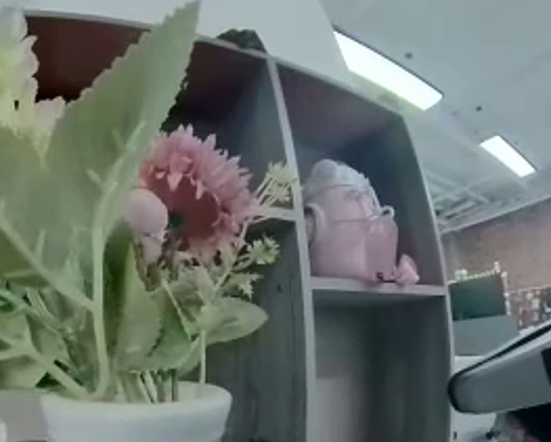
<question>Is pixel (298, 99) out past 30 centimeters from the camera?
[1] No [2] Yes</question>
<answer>2</answer>
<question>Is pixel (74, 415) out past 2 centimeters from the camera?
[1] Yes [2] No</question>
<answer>1</answer>
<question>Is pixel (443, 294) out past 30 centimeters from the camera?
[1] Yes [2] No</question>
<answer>1</answer>
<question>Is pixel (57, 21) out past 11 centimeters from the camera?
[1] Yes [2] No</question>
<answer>1</answer>
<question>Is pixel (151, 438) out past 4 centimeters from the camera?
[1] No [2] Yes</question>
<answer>2</answer>
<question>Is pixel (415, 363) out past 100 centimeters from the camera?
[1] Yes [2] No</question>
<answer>2</answer>
